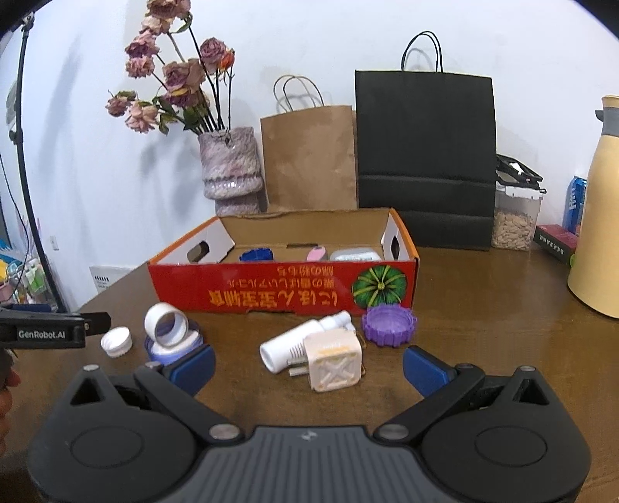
- Can the camera see the cream cube-shaped plug right now?
= yep
- Is a black paper bag visible?
= yep
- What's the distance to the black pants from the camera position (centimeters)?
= not in the image
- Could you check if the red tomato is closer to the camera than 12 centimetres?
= not in frame
- Any seed jar in view?
= yep
